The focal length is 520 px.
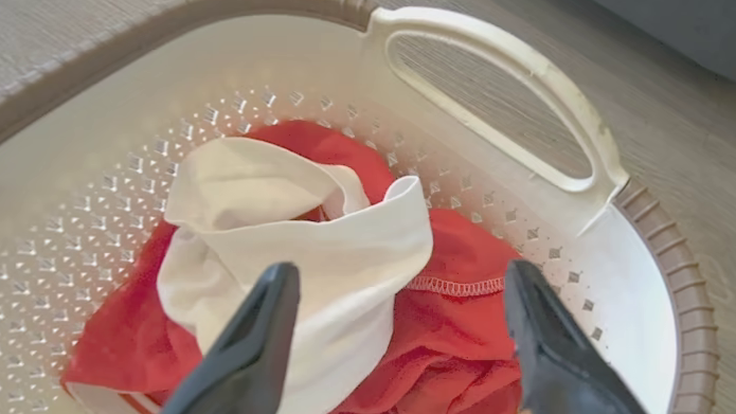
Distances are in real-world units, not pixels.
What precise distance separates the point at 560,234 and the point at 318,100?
0.120 meters

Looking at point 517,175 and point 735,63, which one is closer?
point 517,175

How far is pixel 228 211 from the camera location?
20.8cm

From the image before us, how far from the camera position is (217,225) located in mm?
207

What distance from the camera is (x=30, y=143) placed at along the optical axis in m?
0.184

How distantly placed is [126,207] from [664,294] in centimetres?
21.7

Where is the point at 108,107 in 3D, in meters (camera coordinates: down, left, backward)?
(-0.036, 0.094, -0.197)

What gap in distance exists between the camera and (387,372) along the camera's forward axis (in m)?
0.227

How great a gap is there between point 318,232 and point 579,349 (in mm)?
117

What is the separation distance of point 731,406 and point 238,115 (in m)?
0.358

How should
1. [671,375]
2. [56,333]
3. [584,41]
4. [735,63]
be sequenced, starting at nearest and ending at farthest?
[671,375]
[56,333]
[735,63]
[584,41]

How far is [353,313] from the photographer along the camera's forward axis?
18.6 cm

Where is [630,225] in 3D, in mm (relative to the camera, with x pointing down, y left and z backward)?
(6, -92, -174)

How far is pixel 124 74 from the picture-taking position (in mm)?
192

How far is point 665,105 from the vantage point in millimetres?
434

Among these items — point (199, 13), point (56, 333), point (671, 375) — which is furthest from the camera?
point (56, 333)

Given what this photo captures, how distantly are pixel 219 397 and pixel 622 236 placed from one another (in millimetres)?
154

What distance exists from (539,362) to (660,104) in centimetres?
43.6

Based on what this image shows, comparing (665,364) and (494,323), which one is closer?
(665,364)

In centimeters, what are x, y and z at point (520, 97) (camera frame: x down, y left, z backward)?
(-8.9, -12.4, -41.3)

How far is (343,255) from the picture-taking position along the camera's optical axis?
187 millimetres

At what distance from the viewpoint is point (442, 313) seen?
219 mm

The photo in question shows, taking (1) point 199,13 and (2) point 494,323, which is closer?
(1) point 199,13
